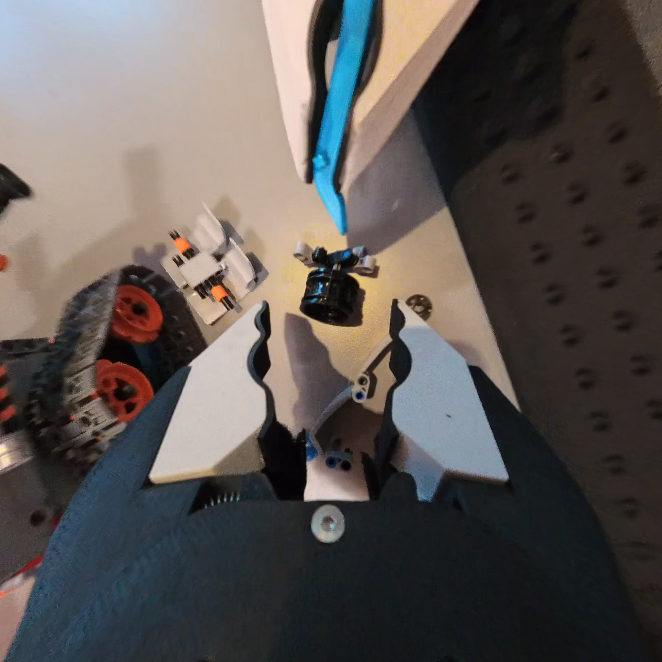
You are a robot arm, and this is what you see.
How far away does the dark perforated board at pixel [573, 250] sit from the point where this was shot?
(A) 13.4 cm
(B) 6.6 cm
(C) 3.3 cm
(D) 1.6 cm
A
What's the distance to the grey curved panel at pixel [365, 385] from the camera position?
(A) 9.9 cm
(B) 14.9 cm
B
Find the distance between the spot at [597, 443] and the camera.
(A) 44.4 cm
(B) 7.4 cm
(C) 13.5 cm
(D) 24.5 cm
C
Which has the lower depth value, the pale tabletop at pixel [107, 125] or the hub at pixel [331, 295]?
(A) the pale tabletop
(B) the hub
B
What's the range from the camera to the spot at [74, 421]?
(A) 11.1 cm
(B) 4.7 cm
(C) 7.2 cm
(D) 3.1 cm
A
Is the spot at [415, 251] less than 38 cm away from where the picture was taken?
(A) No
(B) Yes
B
